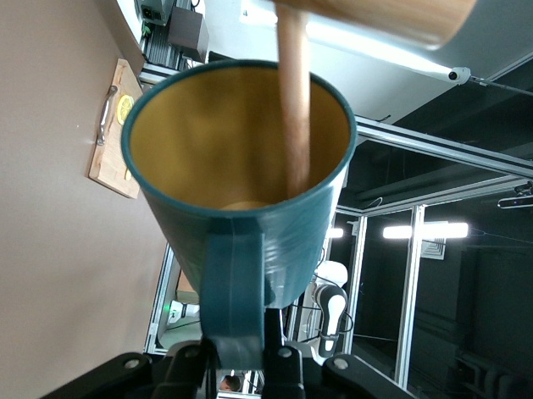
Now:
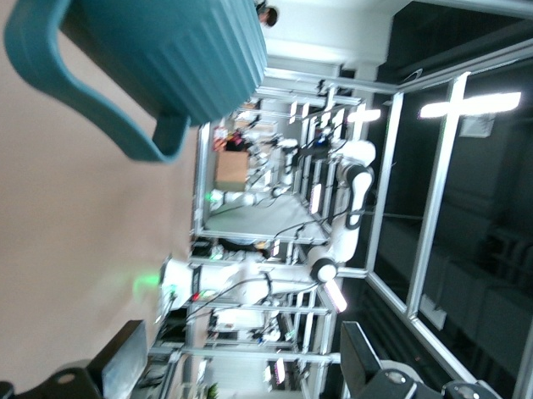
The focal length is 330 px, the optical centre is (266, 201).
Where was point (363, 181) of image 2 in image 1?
[338, 304]
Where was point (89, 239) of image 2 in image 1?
[27, 368]
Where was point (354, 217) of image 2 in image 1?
[329, 343]
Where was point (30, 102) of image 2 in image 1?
[7, 209]
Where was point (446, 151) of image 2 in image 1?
[415, 273]
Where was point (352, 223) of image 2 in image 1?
[327, 349]
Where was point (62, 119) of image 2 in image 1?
[35, 227]
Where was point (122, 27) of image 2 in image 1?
moved
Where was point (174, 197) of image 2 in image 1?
[133, 310]
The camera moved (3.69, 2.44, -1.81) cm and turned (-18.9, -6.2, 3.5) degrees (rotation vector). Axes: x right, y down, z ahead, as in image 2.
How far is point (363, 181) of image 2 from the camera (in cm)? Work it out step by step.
In image 1: (338, 304)
Lens distortion: small
Corrected for the turn = (338, 304) rotated by (18.9, 6.2, -3.5) degrees = (375, 188)
Shift in x = 375 - 363 = 12 px
Pixels from centre = 375 - 266 = 109 px
Depth = (focal length * move right - pixels from centre * move ahead) / shift = (330 * 3.69 - 109 * (-1.81)) / 12 = (1217.7 - (-197.29)) / 12 = 1414.99 / 12 = 117.9 cm
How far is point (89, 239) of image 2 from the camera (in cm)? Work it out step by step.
In image 1: (27, 368)
Lens distortion: small
Corrected for the turn = (27, 368) rotated by (18.9, 6.2, -3.5) degrees = (104, 252)
Shift in x = 104 - 89 = 15 px
Pixels from centre = 104 - 266 = -162 px
Depth = (focal length * move right - pixels from centre * move ahead) / shift = (330 * 3.69 - (-162) * (-1.81)) / 15 = (1217.7 - 293.22) / 15 = 924.48 / 15 = 61.6 cm
